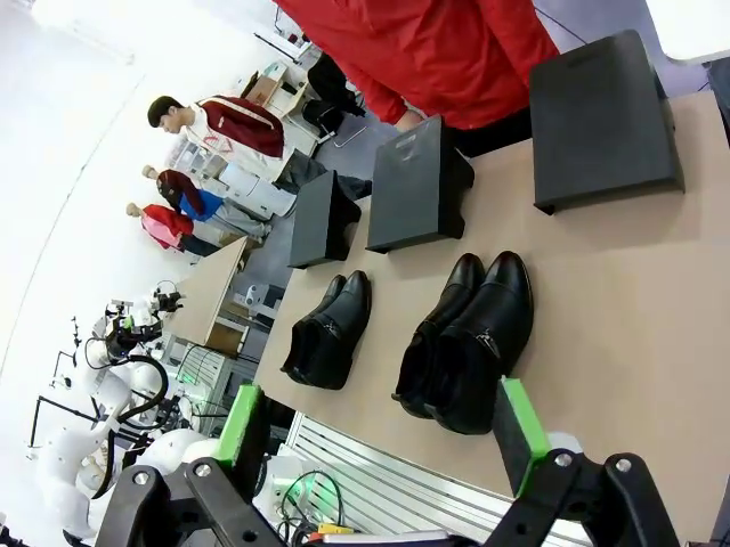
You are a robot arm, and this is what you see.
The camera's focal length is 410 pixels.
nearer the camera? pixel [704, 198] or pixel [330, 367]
Pixel [704, 198]
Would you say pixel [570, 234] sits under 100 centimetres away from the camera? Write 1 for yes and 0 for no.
1
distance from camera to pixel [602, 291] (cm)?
47.2 centimetres
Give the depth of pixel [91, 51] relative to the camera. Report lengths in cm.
412.7 centimetres
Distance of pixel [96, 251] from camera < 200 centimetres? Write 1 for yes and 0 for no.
0
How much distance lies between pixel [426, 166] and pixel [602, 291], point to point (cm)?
41.2 centimetres
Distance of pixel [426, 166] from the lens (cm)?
75.7 centimetres
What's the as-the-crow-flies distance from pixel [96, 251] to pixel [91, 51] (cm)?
283.2 centimetres
